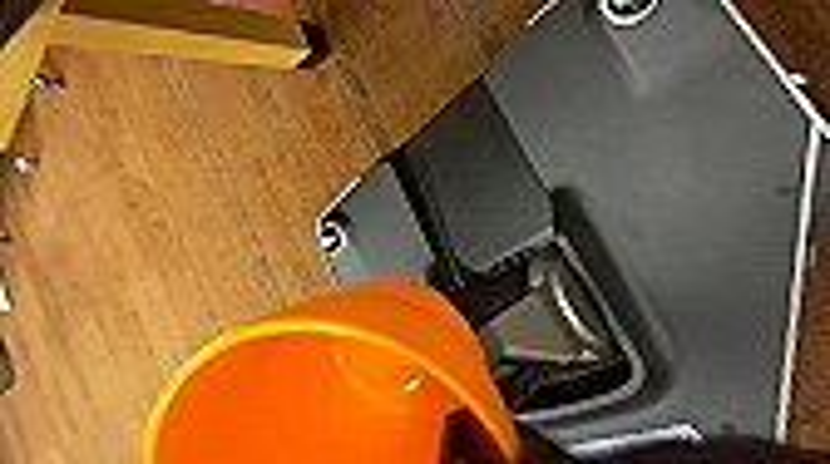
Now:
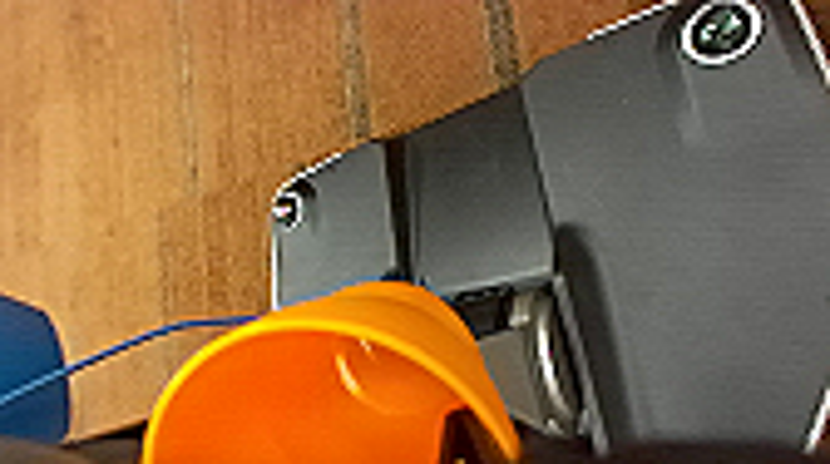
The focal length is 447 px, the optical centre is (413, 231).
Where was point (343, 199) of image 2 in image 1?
[372, 216]
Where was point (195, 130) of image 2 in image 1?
[224, 185]
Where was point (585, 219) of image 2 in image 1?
[570, 178]
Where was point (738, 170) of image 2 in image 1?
[680, 104]
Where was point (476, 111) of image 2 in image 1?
[454, 109]
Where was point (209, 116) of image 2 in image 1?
[232, 168]
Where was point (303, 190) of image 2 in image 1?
[339, 219]
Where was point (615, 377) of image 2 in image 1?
[629, 299]
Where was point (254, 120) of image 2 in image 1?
[271, 160]
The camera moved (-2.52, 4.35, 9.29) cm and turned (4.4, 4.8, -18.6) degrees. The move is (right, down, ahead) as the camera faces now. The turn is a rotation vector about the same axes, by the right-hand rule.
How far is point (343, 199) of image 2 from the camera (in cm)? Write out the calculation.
Same point in image 1: (372, 216)
Lens distortion: small
Without the rotation = (372, 216) rotated by (-4.4, -4.8, 18.6) degrees = (336, 231)
Disparity in y = 231 - 199 = 32 px
Pixels from centre = 231 - 231 = 0 px
Depth = (focal length × move down - pixels from centre × move ahead) / disparity = (447 × 4.35 - 0 × 9.29) / 32 = (1944.45 - 0) / 32 = 1944.45 / 32 = 60.8 cm
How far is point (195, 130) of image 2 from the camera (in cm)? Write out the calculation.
Same point in image 1: (224, 185)
Lens distortion: small
Without the rotation = (224, 185) rotated by (-4.4, -4.8, 18.6) degrees = (201, 152)
Disparity in y = 152 - 130 = 22 px
Pixels from centre = 152 - 231 = -79 px
Depth = (focal length × move down - pixels from centre × move ahead) / disparity = (447 × 4.35 - (-79) × 9.29) / 22 = (1944.45 - (-733.91)) / 22 = 2678.36 / 22 = 121.7 cm
